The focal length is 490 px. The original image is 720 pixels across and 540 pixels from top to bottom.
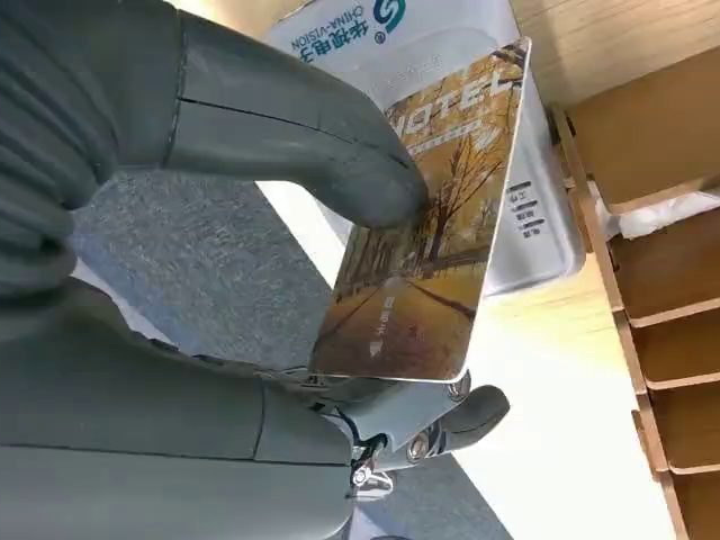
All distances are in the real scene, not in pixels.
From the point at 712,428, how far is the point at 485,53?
0.128 meters

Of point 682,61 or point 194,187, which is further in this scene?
point 194,187

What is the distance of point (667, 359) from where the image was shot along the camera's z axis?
12.7 centimetres

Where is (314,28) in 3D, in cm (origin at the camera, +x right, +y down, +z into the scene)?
(-1.3, -7.2, 14.6)

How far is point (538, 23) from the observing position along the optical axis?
0.517ft

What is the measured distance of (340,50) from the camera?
5.82 inches

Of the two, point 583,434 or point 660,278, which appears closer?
point 660,278

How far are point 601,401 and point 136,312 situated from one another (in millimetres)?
1447

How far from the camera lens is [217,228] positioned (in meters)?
1.243

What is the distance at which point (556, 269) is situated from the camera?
0.590ft

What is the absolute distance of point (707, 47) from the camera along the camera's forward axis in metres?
0.151

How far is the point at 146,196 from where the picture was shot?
4.004 feet

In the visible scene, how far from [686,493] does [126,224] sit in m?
1.348

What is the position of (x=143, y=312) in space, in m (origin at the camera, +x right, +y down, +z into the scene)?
(-0.625, 0.123, 1.478)

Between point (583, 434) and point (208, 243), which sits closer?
point (583, 434)

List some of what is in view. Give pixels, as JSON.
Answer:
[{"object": "hotel card", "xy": [425, 231]}]

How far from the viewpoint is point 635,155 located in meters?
0.128

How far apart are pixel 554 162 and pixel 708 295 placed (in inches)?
2.52
